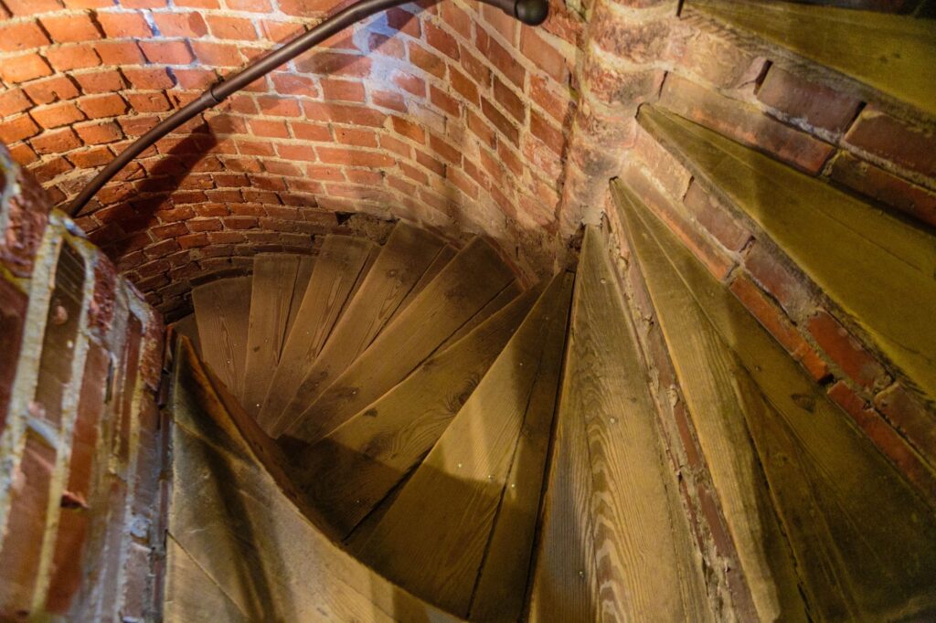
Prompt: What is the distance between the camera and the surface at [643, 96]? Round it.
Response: That's 39 in.

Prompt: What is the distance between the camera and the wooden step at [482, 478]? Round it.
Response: That's 41 in.

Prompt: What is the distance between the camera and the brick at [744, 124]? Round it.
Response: That's 35 in.

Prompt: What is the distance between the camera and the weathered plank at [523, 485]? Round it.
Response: That's 40 in.

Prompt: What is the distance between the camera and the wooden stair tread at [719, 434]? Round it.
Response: That's 32 in.

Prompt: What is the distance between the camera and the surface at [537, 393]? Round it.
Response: That's 45 in.

